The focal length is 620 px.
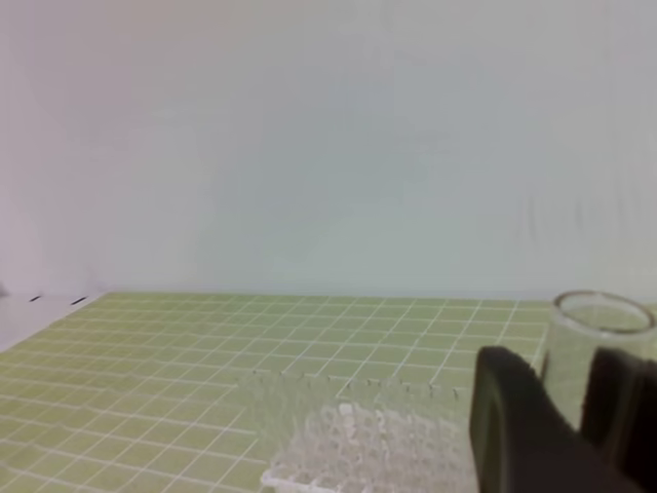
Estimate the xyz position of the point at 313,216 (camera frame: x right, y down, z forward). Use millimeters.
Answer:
(-6, -74, 944)

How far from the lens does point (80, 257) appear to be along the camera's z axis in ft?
4.048

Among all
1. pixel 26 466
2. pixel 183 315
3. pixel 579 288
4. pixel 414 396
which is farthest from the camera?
pixel 183 315

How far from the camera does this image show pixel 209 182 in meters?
1.008

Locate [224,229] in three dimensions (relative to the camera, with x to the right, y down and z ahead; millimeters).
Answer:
(-155, -59, 1036)

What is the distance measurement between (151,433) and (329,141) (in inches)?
17.81

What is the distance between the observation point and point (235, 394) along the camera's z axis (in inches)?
29.00

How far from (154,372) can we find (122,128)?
434mm

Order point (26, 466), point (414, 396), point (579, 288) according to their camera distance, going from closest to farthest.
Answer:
point (414, 396) → point (26, 466) → point (579, 288)

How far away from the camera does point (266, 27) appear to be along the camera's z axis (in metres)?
0.849

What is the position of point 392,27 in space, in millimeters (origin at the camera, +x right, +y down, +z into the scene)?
(92, -292, 772)

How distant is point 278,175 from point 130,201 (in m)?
0.317

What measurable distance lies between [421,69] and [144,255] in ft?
2.048

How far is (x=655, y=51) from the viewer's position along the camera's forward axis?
0.658 metres

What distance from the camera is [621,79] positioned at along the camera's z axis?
0.683 meters

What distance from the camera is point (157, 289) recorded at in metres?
1.175

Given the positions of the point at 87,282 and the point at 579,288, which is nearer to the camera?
the point at 579,288

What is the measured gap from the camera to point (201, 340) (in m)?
0.913

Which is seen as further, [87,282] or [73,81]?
[87,282]

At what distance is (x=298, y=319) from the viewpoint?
0.916 metres

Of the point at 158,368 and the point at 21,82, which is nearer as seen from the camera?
the point at 158,368

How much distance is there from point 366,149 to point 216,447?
442 mm

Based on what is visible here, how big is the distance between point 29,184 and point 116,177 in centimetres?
23.1
